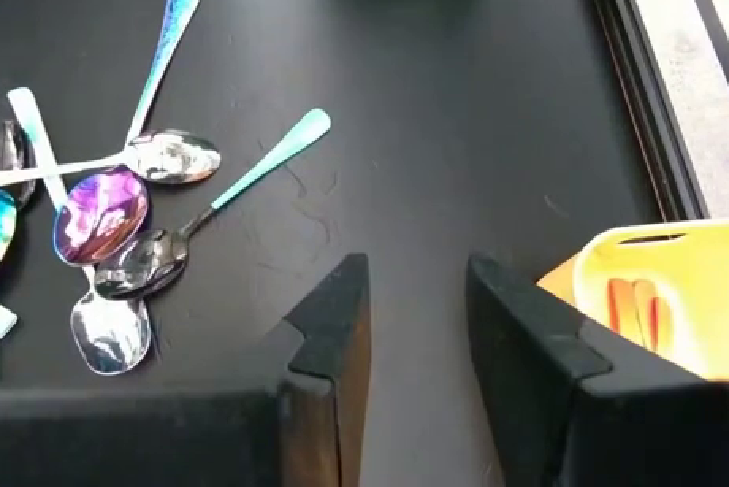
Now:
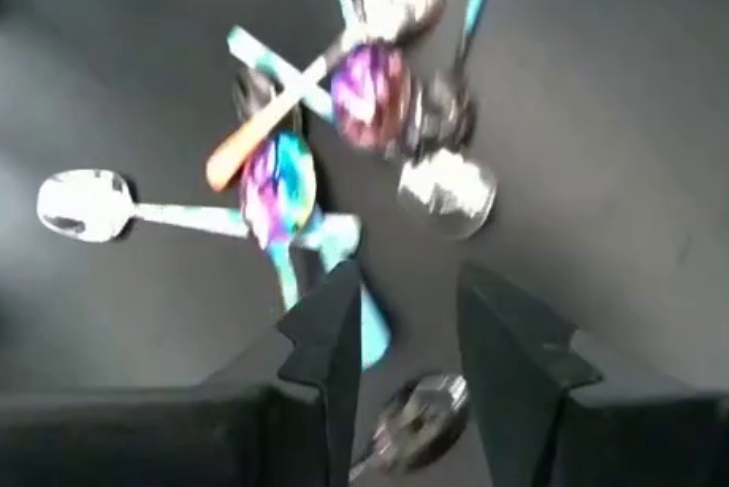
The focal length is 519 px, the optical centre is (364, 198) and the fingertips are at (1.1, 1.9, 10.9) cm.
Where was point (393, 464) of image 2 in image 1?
out of view
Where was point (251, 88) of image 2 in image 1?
out of view
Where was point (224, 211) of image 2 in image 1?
out of view
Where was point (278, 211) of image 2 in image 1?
out of view
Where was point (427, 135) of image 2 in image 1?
[119, 276]
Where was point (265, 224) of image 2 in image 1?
out of view
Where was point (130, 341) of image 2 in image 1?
out of view
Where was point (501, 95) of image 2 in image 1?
[204, 281]
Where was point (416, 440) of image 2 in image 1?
out of view
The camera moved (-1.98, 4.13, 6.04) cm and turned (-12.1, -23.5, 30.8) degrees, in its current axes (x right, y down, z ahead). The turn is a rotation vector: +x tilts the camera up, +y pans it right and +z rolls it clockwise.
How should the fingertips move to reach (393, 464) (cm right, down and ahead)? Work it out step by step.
In image 1: out of view, so can't triangulate
Depth by eye ≈ 24.7 cm
Right of the camera = (x − centre x) × depth / focal length = (393 − 364) × 24.7 / 519 = 1.4 cm
Down from the camera = (y − centre y) × depth / focal length = (464 − 198) × 24.7 / 519 = 12.7 cm
Offset = (right, down, depth) − fingertips = (1.4, 12.7, 24.7) − (1.1, 1.9, 10.9) = (0.3, 10.8, 13.8) cm
Between the fingers? no
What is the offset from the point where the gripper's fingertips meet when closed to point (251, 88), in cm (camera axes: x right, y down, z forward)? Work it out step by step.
In image 1: out of view, so can't triangulate
Depth by eye ≈ 29.2 cm
Right of the camera = (x − centre x) × depth / focal length = (251 − 364) × 29.2 / 519 = -6.4 cm
Down from the camera = (y − centre y) × depth / focal length = (88 − 198) × 29.2 / 519 = -6.2 cm
Offset = (right, down, depth) − fingertips = (-6.4, -6.2, 29.2) − (1.1, 1.9, 10.9) = (-7.5, -8.1, 18.3) cm
Between the fingers? no
